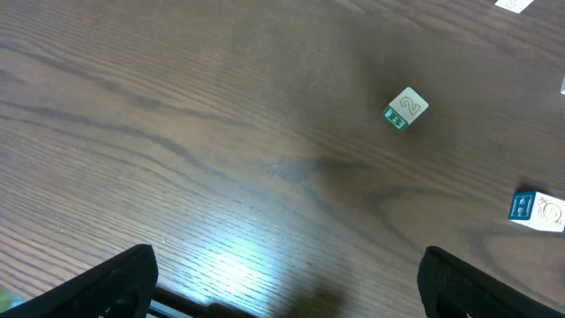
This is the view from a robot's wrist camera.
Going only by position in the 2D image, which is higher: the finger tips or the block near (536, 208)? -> the block near (536, 208)
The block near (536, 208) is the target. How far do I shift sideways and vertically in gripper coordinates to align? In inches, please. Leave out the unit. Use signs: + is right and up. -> [9.4, -3.5]
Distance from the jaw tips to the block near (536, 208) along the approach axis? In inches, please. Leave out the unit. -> 6.0
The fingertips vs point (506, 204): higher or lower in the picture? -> lower
